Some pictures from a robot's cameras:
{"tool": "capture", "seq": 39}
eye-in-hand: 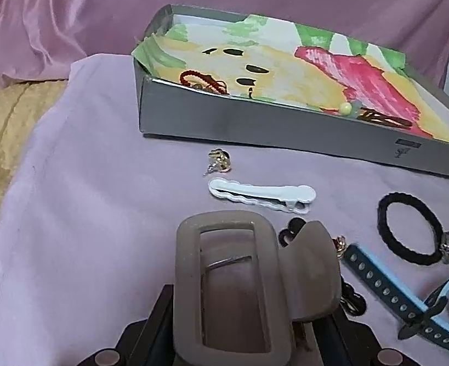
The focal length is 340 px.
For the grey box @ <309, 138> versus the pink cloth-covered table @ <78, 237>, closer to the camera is the pink cloth-covered table.
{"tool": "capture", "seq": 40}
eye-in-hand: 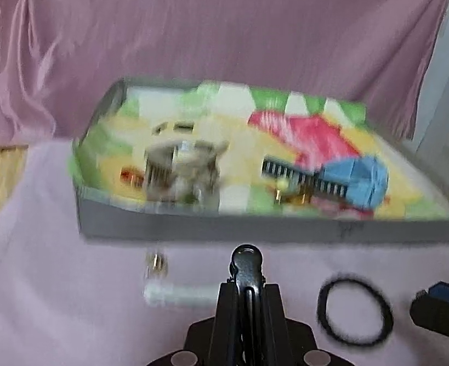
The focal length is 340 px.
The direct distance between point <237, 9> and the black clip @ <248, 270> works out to 94 cm.
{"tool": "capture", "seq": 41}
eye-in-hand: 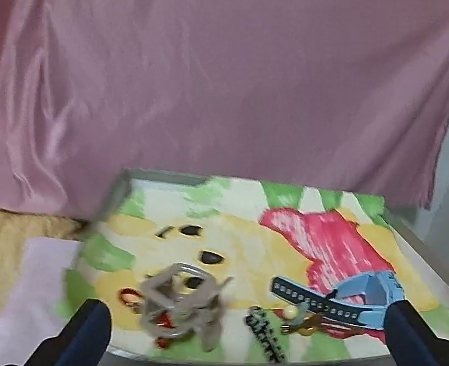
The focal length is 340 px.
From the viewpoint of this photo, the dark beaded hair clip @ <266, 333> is 22 cm away.
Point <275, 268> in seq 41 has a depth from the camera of 31 cm.
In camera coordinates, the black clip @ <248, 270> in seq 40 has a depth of 13 cm.
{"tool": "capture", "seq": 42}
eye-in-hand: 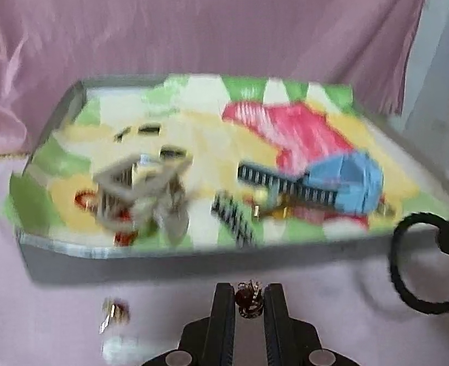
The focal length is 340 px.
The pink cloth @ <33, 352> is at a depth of 13 cm.
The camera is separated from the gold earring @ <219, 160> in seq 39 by 20 cm.
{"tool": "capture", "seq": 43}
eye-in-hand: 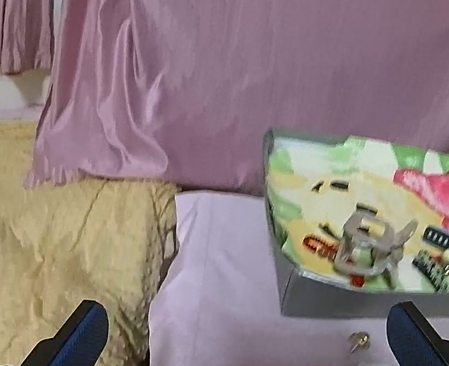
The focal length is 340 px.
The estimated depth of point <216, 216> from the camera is 28 cm.
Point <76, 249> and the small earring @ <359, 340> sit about 54 cm from each other.
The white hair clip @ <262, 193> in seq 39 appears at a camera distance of 18 cm.
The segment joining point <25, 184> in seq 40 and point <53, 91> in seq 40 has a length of 59 cm.
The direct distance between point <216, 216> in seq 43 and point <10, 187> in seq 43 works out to 81 cm.
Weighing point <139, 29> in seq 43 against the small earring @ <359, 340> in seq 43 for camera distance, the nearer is the small earring @ <359, 340> in seq 43.
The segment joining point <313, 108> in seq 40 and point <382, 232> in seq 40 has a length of 24 cm.
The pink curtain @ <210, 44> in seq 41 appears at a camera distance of 88 cm.
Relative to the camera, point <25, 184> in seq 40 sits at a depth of 23 cm.
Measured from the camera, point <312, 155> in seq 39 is 22 cm away.
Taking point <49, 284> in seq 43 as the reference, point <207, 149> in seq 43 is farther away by 37 cm.
